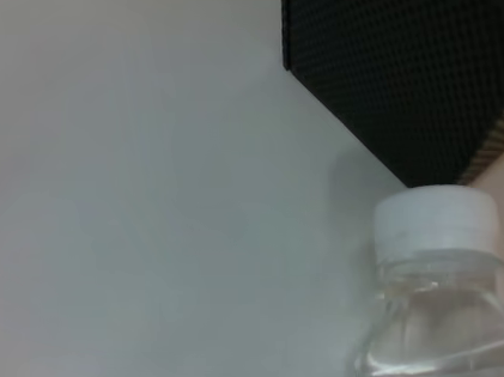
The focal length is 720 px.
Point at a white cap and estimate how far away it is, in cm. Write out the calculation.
Location: (431, 218)
Edges: (375, 227), (497, 217)
Apparent size = √((497 - 375)² + (227 - 217)²) = 122 px
Real size ≈ 3.1 cm
Distance = focal length × real size / apparent size = 720 × 3.1 / 122 = 18.3 cm
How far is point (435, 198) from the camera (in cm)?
18.5
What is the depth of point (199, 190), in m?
0.23
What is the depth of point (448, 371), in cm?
19.0
